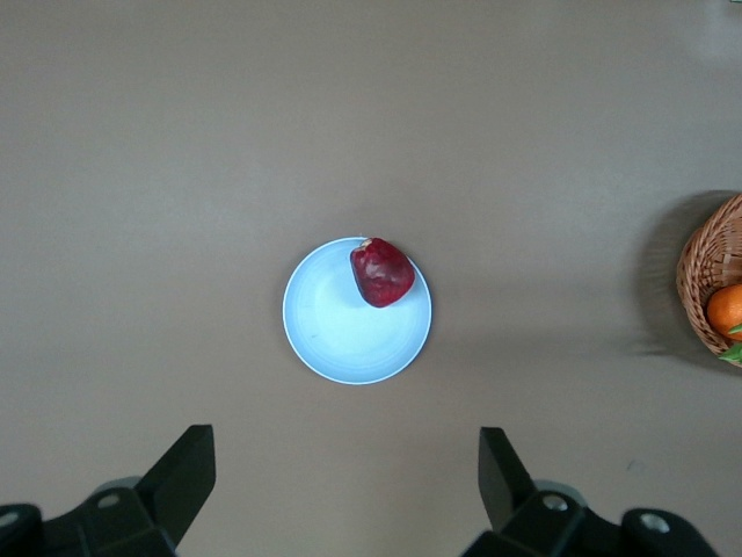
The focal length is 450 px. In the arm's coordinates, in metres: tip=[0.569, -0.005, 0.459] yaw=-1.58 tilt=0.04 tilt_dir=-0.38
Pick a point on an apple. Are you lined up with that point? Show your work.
Apple: pixel (383, 269)
Spot straight below the gripper: (363, 311)
Gap right in the image: about 0.025 m
Gap up in the image: about 0.059 m
Image right, in the arm's axes = (cos(yaw), sin(yaw)) = (cos(-1.58), sin(-1.58)) = (-0.009, -1.000)
Image up, in the arm's axes = (-sin(yaw), cos(yaw)) = (1.000, -0.009)
Move = gap right * image right + gap up * image up = 0.025 * (-0.009, -1.000) + 0.059 * (1.000, -0.009) = (0.059, -0.026) m
New position = tip + move = (0.569, -0.005) + (0.059, -0.026) = (0.628, -0.031) m
Length of the move = sqrt(0.059^2 + (-0.026)^2) = 0.064 m
Lined up (within 0.02 m)? 0.064 >= 0.02, so no
